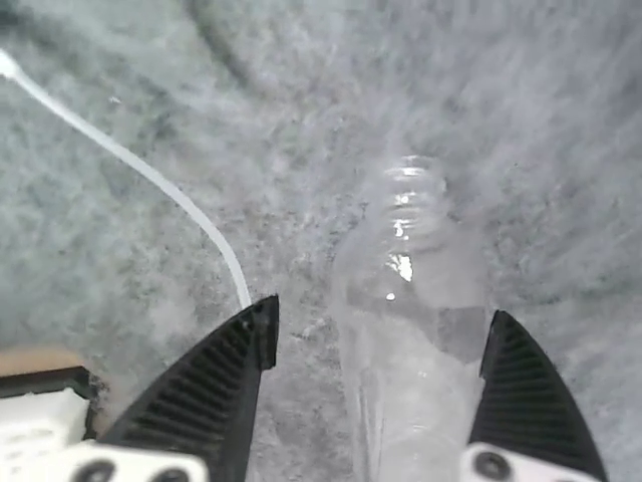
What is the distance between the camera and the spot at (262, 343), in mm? Close to 116 mm.
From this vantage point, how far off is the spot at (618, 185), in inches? I'd estimate 5.6 in.
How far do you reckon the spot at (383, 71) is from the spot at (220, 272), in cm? 8.3 cm
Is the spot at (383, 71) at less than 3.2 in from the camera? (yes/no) No.
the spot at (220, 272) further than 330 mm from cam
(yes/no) No.
